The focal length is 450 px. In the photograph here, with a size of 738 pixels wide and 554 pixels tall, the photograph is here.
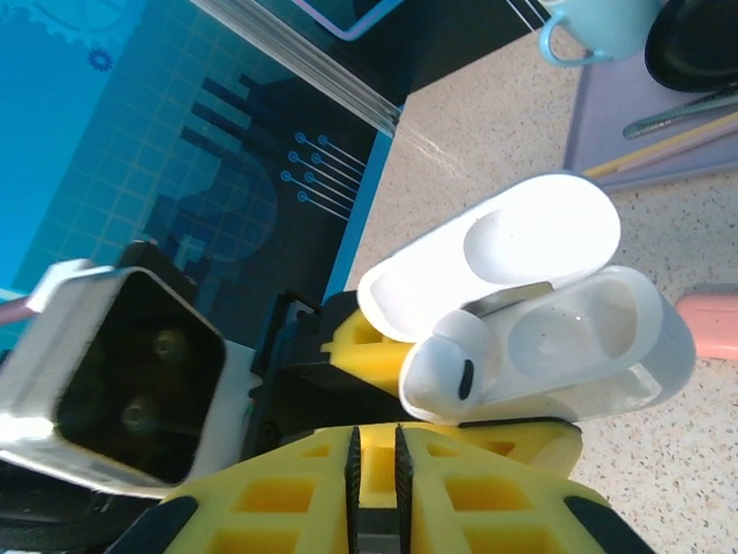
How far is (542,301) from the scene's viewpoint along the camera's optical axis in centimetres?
9.1

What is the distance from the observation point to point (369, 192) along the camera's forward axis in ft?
2.619

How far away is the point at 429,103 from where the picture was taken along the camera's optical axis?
0.724 metres

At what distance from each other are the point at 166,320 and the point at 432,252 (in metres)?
0.068

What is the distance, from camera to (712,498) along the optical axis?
0.908 feet

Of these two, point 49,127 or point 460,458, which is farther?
point 49,127

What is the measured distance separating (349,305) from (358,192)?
71.2cm

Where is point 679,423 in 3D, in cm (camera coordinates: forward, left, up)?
(30.4, -21.0, -9.6)

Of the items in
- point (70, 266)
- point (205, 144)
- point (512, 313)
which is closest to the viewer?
point (512, 313)

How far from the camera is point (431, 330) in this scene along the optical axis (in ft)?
0.344

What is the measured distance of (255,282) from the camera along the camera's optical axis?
28.47 inches

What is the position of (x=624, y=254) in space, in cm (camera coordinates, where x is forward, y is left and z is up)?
(37.8, -21.4, 2.3)

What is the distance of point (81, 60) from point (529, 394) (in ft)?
2.383

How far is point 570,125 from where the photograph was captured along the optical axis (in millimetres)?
460

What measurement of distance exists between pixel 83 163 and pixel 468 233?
661 millimetres

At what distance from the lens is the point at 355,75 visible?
0.790 metres

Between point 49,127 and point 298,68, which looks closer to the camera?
point 49,127

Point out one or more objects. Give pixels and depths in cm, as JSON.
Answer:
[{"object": "lavender mat", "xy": [607, 106], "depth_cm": 44.0}, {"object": "case", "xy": [577, 312], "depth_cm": 8.7}]
